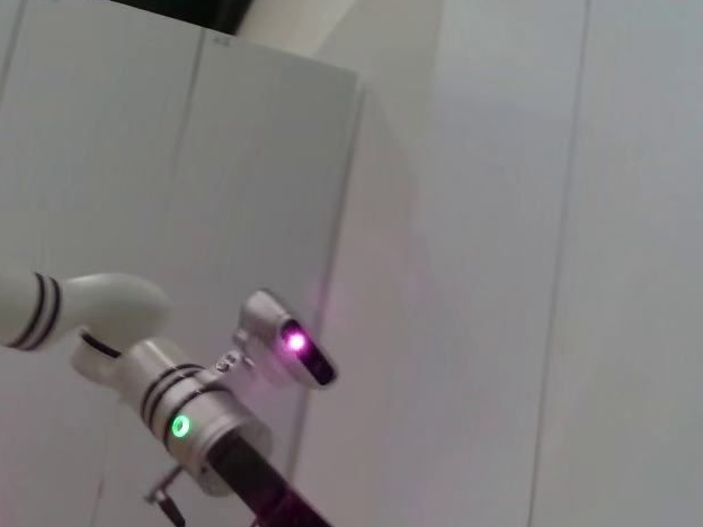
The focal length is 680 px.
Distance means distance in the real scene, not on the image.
### Tell me the distance between the spot at pixel x=663, y=491 and the spot at pixel x=128, y=108. No need to be exact.
1.2 meters

### What depth would a depth sensor at the camera report for the spot at pixel x=142, y=185? No need to be exact.
1.4 meters

### Report the depth value at the spot at pixel x=568, y=297. No need to be exact.
0.7 meters

### Could you estimate how far the spot at pixel x=58, y=390 is from the camera? No need to be exact.
1.3 meters

### From the camera, how far is the spot at pixel x=412, y=164? No need to be exact.
1.2 meters

### What depth does the camera see the spot at pixel x=608, y=353 at? No need to be exact.
0.7 meters

### Could you work out the distance between the spot at pixel x=568, y=297 and the spot at pixel x=412, y=164? No need to be exact.
0.5 meters

